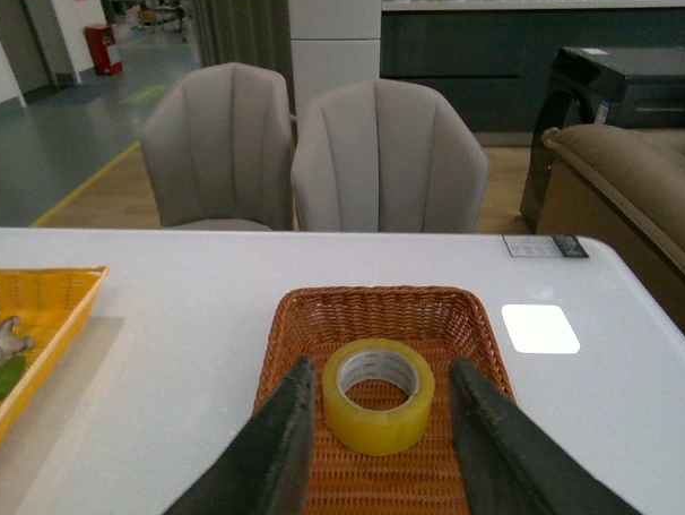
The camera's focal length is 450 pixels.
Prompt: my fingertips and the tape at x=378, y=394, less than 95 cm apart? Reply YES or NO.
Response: YES

